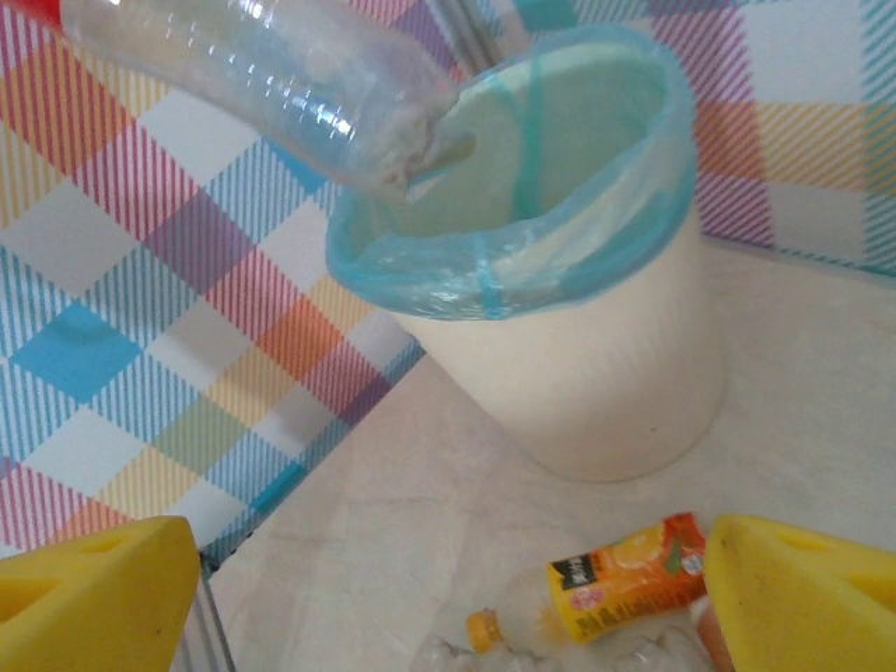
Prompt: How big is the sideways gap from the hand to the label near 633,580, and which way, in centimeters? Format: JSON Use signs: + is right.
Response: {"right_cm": 13.6}

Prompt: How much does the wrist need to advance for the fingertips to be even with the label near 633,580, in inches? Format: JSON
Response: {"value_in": 8.2}

